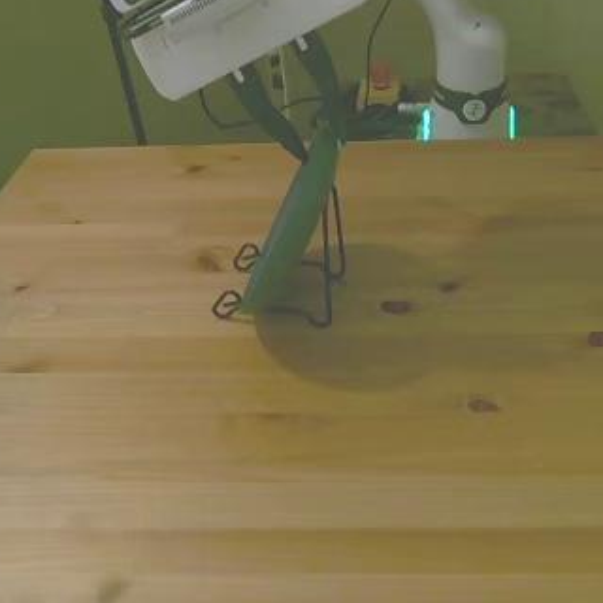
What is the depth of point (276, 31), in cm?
58.5
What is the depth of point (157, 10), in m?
0.581
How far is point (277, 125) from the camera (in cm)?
63.0
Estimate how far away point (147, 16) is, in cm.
58.4
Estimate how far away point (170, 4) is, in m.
0.576
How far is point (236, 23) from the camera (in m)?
0.587
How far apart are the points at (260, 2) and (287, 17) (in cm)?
2.4
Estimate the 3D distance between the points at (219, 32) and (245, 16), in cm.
2.7
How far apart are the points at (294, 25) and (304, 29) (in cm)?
1.1
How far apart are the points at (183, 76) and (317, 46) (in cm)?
11.6
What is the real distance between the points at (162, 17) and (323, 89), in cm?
14.1
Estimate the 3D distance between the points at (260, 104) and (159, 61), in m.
0.091
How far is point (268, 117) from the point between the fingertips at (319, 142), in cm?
5.0
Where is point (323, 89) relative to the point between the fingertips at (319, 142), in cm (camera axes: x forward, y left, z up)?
-3.3, -0.5, 4.1
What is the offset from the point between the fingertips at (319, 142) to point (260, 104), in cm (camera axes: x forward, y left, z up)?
-2.0, 4.8, 3.1
